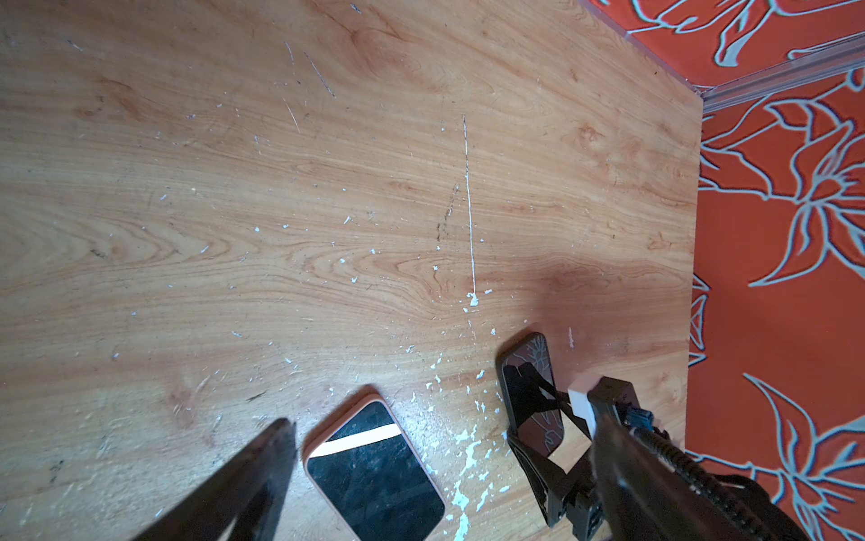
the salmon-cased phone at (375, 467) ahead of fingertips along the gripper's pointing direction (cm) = 9.6
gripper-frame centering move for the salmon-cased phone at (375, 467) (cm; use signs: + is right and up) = [-5.4, -17.9]
